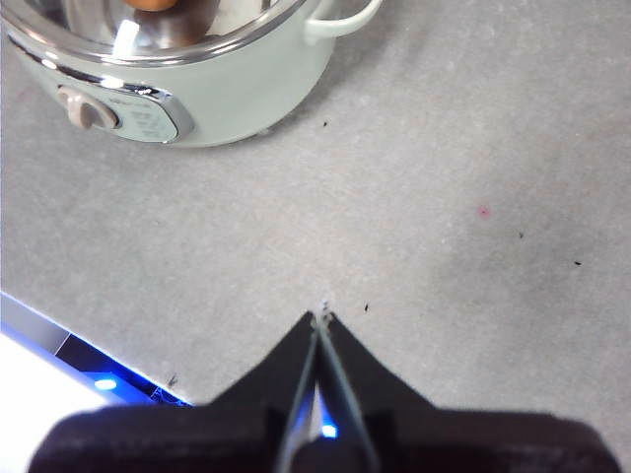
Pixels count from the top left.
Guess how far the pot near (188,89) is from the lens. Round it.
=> 28cm
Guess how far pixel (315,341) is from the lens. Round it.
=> 11cm
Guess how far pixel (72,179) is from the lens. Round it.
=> 38cm
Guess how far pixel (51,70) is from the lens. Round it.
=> 28cm
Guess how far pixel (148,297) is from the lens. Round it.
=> 37cm
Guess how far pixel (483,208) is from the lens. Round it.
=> 40cm
